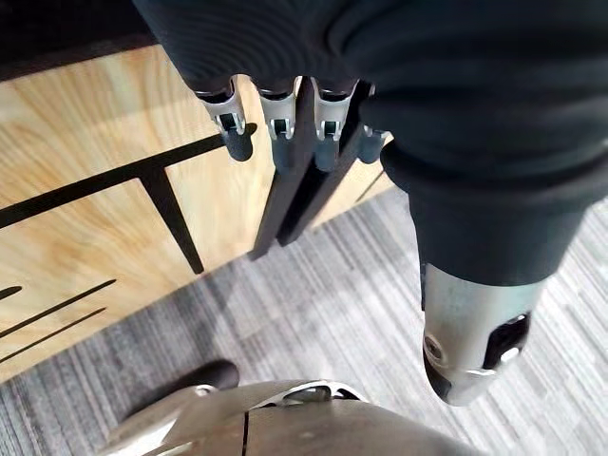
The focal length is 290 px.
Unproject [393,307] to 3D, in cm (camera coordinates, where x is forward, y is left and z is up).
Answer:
(65.2, -18.6, -16.0)

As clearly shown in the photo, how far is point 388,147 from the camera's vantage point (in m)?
0.069

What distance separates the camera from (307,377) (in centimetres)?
56.1

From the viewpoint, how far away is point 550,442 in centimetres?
63.5

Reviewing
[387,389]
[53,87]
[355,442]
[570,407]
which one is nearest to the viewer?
[53,87]

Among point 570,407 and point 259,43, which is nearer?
point 259,43

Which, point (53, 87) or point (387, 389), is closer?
point (53, 87)

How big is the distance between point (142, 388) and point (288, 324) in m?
0.271

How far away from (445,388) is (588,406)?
0.917 m

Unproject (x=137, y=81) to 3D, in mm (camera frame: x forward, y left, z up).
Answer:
(125, 76, 67)

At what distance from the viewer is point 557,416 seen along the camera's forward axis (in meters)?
0.656

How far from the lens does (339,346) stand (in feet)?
1.953

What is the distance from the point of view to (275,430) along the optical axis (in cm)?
15.4

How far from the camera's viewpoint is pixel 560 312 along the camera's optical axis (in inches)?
29.52

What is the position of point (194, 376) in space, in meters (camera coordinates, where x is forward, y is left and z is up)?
(0.519, 0.212, -0.252)

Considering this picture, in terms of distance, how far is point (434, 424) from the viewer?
0.589 metres

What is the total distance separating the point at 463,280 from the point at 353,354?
22.65 inches

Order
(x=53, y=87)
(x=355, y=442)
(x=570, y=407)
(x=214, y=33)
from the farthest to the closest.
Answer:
(x=570, y=407), (x=355, y=442), (x=53, y=87), (x=214, y=33)

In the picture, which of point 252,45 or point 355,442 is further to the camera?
point 355,442

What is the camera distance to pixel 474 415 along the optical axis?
614 millimetres

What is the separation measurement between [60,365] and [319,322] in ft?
1.497

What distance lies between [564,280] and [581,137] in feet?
3.258
